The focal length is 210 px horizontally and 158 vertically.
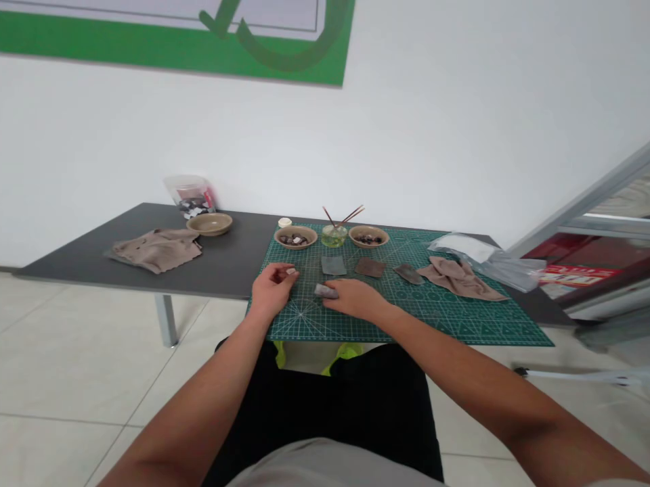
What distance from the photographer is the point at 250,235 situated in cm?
65.3

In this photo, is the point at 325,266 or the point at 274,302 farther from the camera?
the point at 325,266

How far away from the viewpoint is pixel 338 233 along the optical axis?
1.919 ft

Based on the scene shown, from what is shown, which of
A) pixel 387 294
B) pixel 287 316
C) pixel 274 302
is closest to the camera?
pixel 274 302

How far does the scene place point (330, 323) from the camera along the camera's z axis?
0.41 m

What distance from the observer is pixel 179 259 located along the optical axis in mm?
499

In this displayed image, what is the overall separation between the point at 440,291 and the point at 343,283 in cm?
26.6

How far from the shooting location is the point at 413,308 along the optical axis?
0.45m

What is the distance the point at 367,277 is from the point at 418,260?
176 millimetres

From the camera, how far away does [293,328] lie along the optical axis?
40.2 centimetres

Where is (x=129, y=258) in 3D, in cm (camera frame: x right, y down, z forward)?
(-44.5, 4.5, 47.7)

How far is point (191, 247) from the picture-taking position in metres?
0.53

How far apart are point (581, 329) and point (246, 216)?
212.0 cm

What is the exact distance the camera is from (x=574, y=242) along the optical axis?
144.1 cm

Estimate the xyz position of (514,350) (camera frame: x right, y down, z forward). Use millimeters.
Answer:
(990, 740, 1101)

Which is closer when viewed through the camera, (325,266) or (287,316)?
(287,316)

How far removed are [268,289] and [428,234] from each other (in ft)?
1.86

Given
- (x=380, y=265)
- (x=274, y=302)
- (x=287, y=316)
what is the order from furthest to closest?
(x=380, y=265), (x=287, y=316), (x=274, y=302)

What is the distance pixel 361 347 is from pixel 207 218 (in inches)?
37.52

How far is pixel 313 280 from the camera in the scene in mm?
483

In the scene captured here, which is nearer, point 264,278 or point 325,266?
point 264,278

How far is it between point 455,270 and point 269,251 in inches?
18.68

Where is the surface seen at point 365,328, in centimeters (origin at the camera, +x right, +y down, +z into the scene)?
(7.7, 21.8, 40.4)
